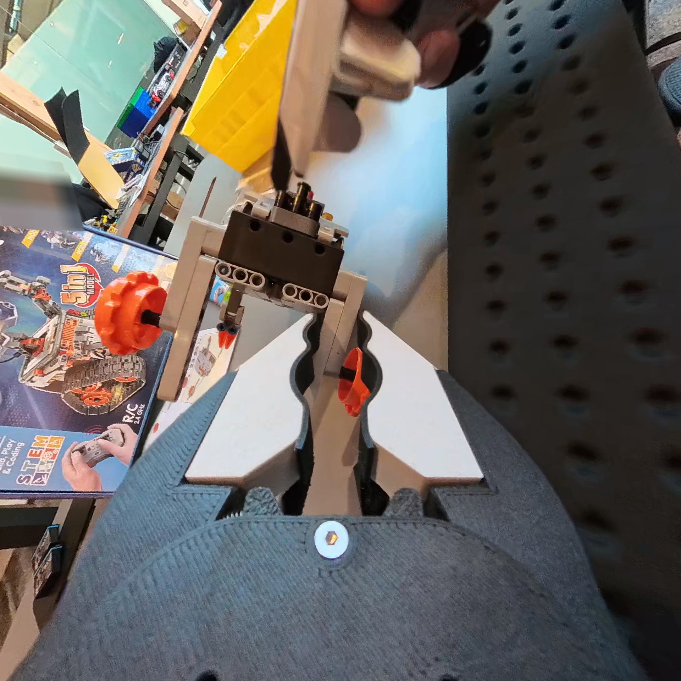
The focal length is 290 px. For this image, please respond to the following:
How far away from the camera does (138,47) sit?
159.11 inches

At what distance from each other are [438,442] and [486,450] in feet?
0.037

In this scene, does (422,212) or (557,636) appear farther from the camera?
(422,212)

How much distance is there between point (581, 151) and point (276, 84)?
402mm

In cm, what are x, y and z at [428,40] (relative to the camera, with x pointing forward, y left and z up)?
(15.1, -4.7, 15.8)

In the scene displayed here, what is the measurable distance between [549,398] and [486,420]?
0.060 m

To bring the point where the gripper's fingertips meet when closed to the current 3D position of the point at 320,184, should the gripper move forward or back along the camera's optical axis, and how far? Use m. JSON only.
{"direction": "forward", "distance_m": 0.182}

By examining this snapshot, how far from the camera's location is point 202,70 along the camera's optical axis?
2.148m

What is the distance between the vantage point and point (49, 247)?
14.02 inches

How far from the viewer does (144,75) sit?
13.350ft

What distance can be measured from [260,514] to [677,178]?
0.194 metres

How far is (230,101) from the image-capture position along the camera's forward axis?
40.5 cm

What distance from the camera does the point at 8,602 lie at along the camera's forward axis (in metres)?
2.577

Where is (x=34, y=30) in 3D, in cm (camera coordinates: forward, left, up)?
(332.3, 355.8, 360.3)

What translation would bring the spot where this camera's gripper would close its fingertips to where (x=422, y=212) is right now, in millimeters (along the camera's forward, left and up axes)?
(70, -64, 85)

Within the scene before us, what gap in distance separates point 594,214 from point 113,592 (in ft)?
0.650

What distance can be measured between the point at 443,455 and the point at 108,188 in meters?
2.216

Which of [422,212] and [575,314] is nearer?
[575,314]

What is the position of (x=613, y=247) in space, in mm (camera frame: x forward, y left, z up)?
(121, -115, 39)

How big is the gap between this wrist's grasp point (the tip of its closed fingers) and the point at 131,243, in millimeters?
407

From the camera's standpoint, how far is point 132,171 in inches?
74.90

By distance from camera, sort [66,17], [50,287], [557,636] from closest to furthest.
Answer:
[557,636] < [50,287] < [66,17]

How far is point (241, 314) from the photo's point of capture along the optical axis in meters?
0.178

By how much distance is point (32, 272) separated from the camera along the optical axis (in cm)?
34.1

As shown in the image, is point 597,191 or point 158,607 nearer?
point 158,607

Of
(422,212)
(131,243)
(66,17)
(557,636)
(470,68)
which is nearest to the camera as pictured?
(557,636)

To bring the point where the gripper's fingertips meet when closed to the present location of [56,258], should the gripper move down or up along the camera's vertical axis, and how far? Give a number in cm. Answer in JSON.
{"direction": "up", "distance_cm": 8.8}
